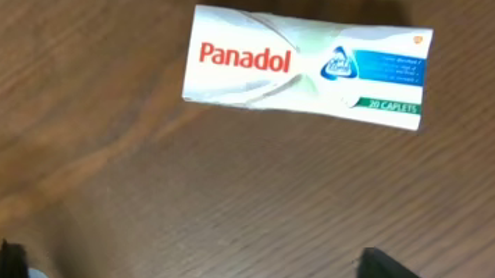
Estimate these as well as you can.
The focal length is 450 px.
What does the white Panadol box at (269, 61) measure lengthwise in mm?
118 mm
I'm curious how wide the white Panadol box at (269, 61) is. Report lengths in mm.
46 mm
